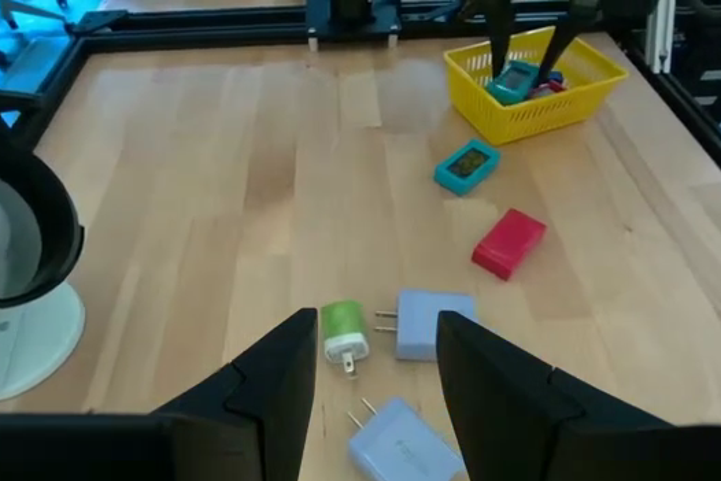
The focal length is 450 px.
- Looking at the picture, what's the actual width of the red block @ <505, 245>? Tell me briefly.
- 3.4 cm or so.
- please estimate depth for the red block @ <505, 245>
Tell me briefly.
- Around 36.1 cm.
